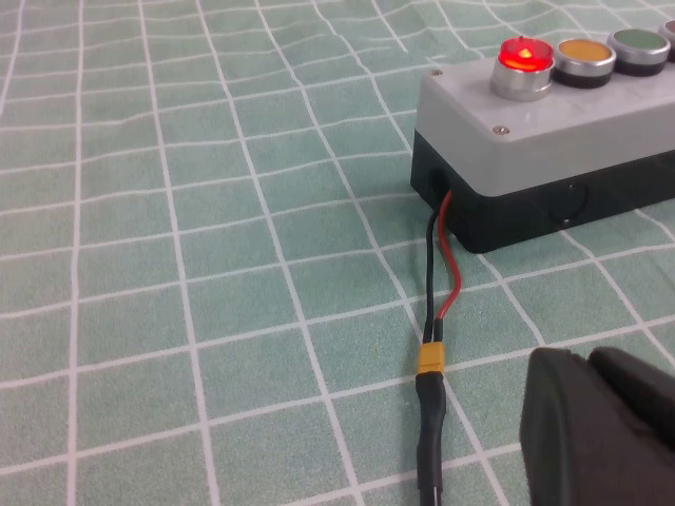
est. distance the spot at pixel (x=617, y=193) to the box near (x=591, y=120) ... 5.6cm.
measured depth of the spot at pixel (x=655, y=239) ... 31.9cm.
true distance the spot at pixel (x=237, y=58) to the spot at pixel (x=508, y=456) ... 34.9cm.
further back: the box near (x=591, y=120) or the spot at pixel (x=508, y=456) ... The box near (x=591, y=120).
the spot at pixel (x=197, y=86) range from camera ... 43.8cm.
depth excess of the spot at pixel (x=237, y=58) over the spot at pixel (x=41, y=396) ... 21.6cm.
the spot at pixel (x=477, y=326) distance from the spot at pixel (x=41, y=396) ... 18.1cm.
